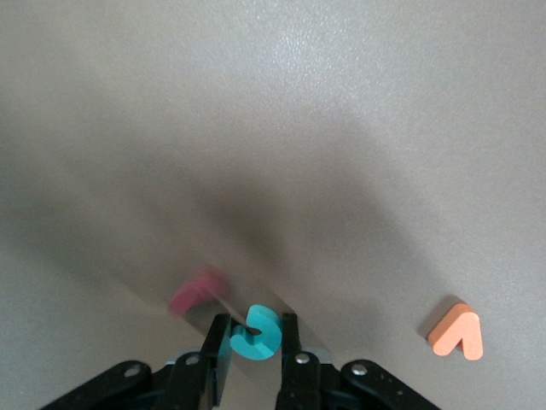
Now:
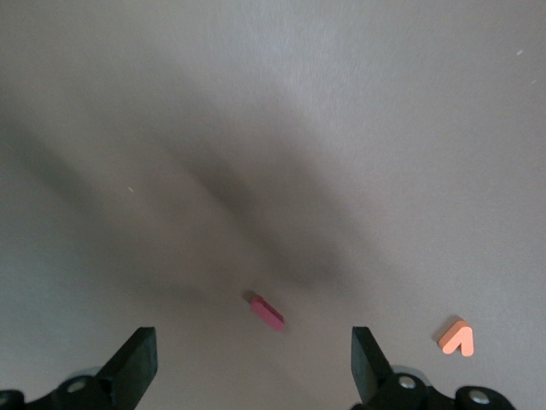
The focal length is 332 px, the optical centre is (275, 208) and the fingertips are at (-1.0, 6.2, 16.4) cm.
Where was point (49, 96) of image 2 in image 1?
out of view
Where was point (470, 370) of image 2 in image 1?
[477, 381]
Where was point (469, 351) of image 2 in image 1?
[476, 352]
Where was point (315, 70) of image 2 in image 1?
out of view
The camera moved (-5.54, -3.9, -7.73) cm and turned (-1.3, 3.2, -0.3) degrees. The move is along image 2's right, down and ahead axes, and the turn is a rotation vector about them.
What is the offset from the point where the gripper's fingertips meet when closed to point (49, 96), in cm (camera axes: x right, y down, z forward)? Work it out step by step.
In image 1: out of view, so can't triangulate
Depth by eye ≈ 18.6 cm
Right of the camera ≈ -12.8 cm
Down from the camera ≈ -6.4 cm
From the fingertips = (right, down, depth) - fingertips = (-12.8, -6.4, 18.6) - (-1.0, 6.2, 16.4) = (-11.8, -12.6, 2.2) cm
Would closing now pinch that exact spot? no
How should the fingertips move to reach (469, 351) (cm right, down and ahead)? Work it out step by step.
In image 1: (476, 352)
Lens distortion: small
Without the rotation = (476, 352) rotated by (1.3, -3.2, 0.3) degrees = (449, 340)
Disparity in x = 449 - 469 = -20 px
Pixels from centre = 449 - 275 = 174 px
Depth = (focal length · move right - pixels from centre · move ahead) / disparity = (332 · (-5.54) - 174 · (-7.73)) / (-20) = (-1839.28 - (-1345.02)) / (-20) = -494.26 / (-20) = 24.7 cm
Right of the camera ≈ 14.6 cm
Down from the camera ≈ 10.8 cm
From the fingertips = (right, down, depth) - fingertips = (14.6, 10.8, 24.7) - (-1.0, 6.2, 16.4) = (15.6, 4.6, 8.3) cm
Would closing now pinch that exact spot? no
